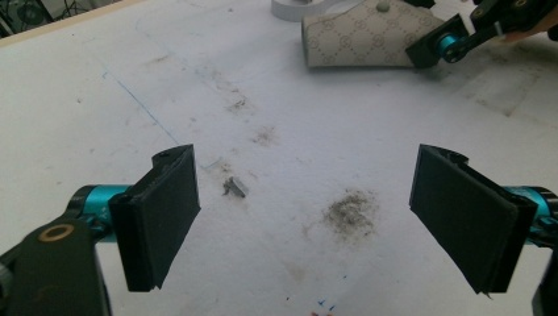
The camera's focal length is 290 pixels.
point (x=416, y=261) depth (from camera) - 14.0 centimetres
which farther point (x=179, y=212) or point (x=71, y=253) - point (x=179, y=212)
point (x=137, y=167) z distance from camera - 18.0 centimetres
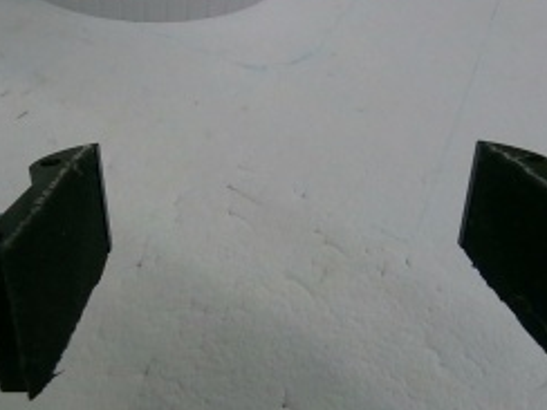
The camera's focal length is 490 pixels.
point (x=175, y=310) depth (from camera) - 14.0 centimetres
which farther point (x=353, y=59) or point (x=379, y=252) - point (x=353, y=59)
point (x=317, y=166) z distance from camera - 18.5 centimetres
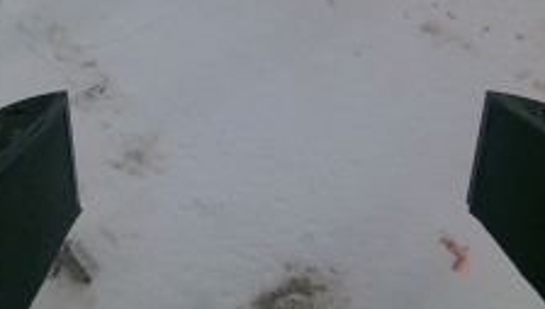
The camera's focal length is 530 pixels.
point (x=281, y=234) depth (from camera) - 17.0 centimetres
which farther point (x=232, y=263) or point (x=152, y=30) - point (x=152, y=30)
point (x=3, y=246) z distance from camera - 7.3 centimetres
